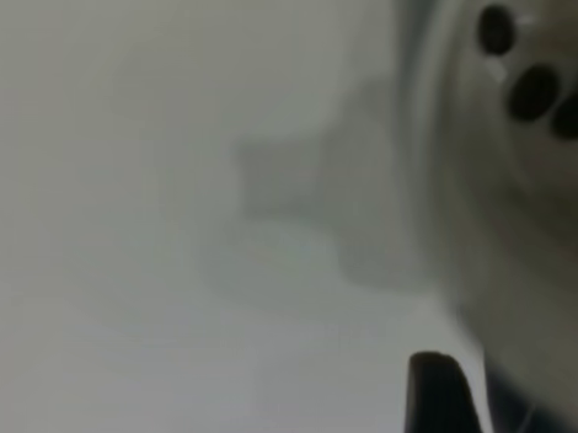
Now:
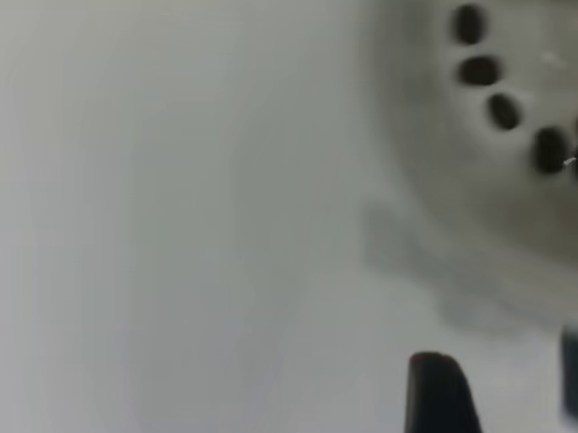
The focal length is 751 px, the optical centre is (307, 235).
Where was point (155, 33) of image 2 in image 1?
out of view
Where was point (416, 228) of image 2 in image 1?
out of view
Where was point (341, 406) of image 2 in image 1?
out of view
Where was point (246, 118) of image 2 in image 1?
out of view
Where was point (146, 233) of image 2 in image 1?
out of view
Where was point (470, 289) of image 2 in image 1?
out of view
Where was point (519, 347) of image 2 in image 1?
out of view
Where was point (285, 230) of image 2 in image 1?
out of view
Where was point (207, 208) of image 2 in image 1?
out of view
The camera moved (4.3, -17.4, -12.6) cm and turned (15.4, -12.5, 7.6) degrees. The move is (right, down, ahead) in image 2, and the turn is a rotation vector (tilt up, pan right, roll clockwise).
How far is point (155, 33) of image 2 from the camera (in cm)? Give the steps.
Match in image 1: out of view, so can't triangulate
Estimated depth ≈ 24.1 cm
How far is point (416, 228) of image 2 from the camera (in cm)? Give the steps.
Match in image 1: out of view, so can't triangulate
Estimated depth ≈ 22.7 cm
